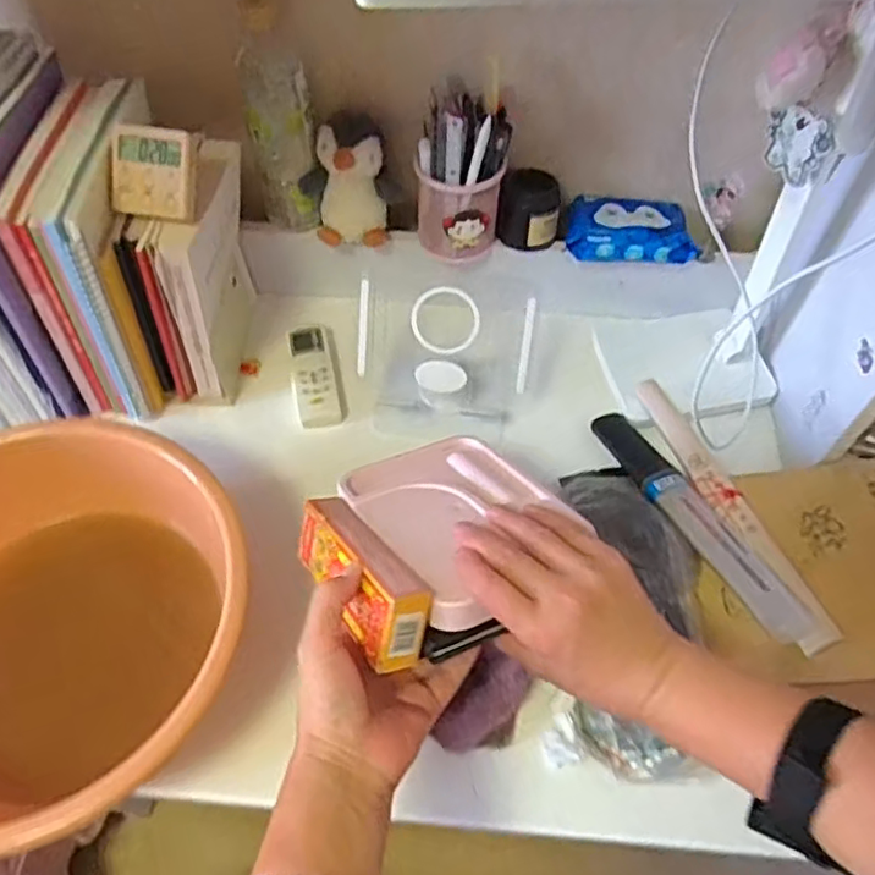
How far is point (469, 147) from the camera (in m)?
0.67
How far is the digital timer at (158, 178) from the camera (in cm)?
59.4
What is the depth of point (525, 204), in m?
0.72
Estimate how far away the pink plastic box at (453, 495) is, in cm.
52.2
